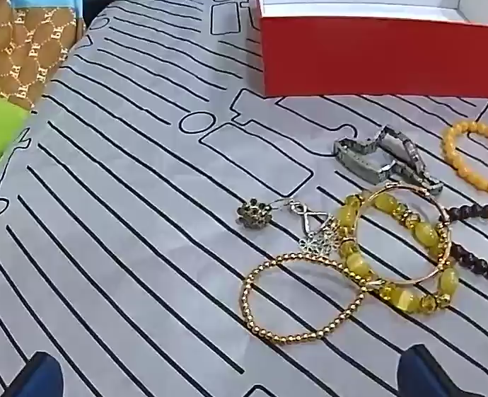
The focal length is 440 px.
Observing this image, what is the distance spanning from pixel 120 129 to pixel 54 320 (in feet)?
0.490

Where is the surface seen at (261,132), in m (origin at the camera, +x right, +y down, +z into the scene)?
(0.012, -0.045, 0.291)

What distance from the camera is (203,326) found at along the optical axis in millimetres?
203

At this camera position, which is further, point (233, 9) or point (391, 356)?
point (233, 9)

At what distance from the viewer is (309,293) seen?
0.692 feet

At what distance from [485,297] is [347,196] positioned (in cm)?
9.6

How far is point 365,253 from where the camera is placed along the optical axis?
8.84 inches

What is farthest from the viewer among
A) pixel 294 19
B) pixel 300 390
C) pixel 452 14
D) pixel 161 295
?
pixel 452 14

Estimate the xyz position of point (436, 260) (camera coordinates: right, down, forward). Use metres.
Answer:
(0.104, 0.032, 0.217)

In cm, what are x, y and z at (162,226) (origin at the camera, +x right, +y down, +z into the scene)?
(-4.6, 1.6, 24.5)

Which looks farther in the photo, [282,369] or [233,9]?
[233,9]

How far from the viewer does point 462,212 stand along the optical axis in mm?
230

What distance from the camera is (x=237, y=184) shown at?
0.261m

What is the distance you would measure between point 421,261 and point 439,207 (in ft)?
0.129

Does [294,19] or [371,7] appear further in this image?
[371,7]

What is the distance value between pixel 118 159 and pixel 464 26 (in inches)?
10.04

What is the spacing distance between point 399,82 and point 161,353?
0.245 metres

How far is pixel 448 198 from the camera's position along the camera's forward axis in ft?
0.797

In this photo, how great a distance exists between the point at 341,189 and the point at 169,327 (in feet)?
0.416

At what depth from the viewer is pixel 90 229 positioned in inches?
9.65

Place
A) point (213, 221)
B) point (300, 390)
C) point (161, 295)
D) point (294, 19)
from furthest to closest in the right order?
point (294, 19)
point (213, 221)
point (161, 295)
point (300, 390)

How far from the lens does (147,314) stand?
20.9 centimetres

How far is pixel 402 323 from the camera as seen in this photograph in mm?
195
